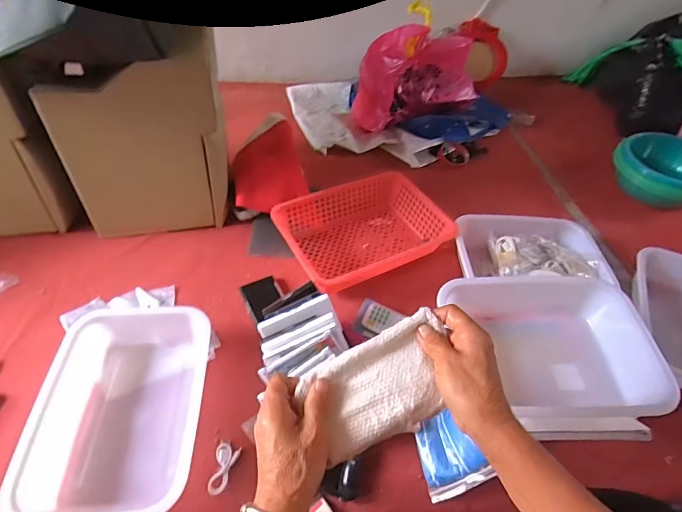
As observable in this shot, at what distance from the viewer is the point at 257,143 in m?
0.821

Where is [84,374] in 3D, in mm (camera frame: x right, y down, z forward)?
(-396, 182, 599)

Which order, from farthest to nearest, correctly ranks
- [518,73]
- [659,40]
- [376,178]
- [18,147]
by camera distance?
[518,73], [659,40], [376,178], [18,147]

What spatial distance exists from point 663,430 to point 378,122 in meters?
0.899

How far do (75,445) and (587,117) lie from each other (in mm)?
1691

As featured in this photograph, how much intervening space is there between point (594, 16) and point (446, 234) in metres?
1.090

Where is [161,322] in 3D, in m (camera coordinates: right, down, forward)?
(-0.309, 0.114, 0.667)

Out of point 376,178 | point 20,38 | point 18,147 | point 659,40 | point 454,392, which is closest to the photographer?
point 454,392

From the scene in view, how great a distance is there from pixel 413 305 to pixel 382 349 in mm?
526

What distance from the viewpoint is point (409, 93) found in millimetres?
1074

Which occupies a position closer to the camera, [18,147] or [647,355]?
[647,355]

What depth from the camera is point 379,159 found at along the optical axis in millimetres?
1057

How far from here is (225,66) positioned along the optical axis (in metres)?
1.218

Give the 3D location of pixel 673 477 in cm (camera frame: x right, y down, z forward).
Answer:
(53.9, 35.8, 63.0)

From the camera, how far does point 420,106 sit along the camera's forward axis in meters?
1.089

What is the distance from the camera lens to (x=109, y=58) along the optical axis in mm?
806

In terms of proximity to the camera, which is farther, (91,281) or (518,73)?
(518,73)

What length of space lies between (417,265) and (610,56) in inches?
39.88

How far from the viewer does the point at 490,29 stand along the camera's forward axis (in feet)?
4.095

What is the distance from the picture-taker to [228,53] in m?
1.204

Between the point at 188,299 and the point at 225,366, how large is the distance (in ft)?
0.527

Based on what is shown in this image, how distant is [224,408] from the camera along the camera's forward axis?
0.605 m

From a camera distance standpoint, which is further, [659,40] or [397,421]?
[659,40]
